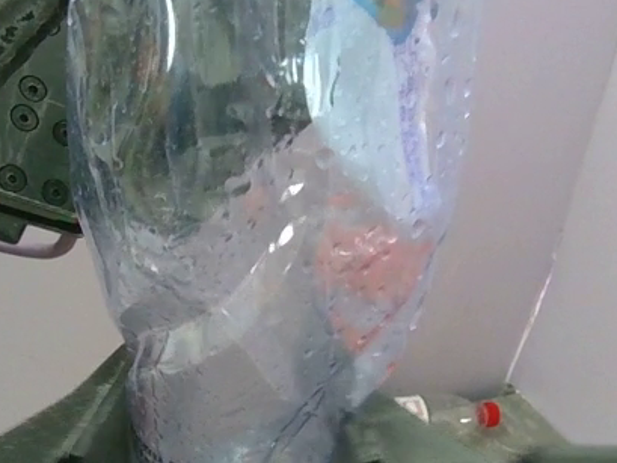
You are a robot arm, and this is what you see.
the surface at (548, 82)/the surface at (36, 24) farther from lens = The surface at (548, 82)
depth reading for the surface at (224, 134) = 7.5 cm
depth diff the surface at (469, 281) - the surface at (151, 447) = 73.5 cm
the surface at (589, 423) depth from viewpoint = 83.9 cm
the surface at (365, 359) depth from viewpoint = 9.2 cm
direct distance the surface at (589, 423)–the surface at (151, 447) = 85.8 cm
